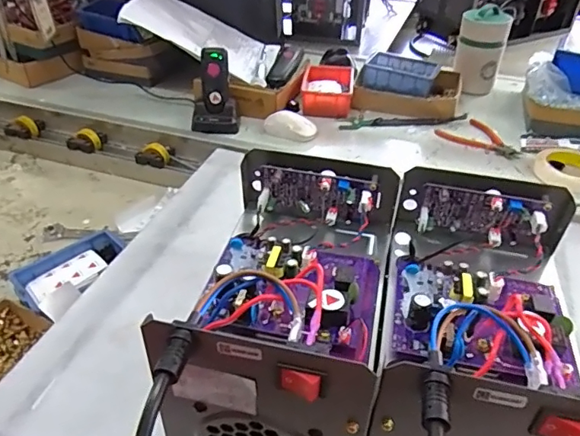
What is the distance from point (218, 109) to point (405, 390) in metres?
0.694

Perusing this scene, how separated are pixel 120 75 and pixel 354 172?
76.4 centimetres

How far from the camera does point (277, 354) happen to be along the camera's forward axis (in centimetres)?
30.1

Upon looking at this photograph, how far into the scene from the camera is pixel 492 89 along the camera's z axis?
108.5 centimetres

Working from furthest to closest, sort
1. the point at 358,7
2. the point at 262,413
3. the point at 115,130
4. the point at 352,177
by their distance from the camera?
the point at 358,7
the point at 115,130
the point at 352,177
the point at 262,413

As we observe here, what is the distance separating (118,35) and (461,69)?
70.6cm

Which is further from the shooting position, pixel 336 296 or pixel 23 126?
pixel 23 126

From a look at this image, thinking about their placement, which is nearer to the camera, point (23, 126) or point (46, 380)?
point (46, 380)

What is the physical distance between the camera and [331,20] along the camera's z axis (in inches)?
52.13

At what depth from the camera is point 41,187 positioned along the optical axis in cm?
89.6

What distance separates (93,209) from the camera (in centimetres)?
85.0

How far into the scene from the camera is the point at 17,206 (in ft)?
2.808

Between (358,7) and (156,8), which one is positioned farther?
(358,7)

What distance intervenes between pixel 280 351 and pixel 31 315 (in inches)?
18.31

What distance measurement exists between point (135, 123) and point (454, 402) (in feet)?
2.613

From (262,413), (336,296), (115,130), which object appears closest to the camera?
(262,413)

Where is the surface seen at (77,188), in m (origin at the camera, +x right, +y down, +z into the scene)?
(-0.378, -0.052, 0.893)

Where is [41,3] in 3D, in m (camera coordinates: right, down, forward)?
(-0.415, -0.358, 0.839)

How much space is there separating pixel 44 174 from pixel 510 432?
0.880 metres

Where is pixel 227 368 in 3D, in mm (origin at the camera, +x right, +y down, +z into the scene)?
(-39, 95, 318)

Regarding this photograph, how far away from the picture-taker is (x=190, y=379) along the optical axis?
337mm

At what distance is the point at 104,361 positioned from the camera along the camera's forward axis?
0.523 m

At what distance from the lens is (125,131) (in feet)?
3.051
